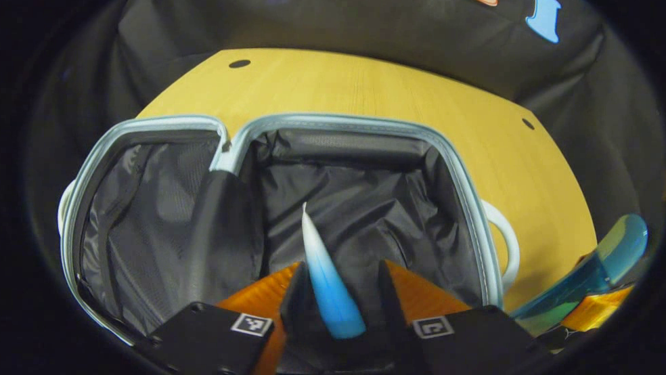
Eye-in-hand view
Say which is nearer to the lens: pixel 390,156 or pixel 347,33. Pixel 390,156.
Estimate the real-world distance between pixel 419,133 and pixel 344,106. 18.6 centimeters.
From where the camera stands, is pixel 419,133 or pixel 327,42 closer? Pixel 419,133.
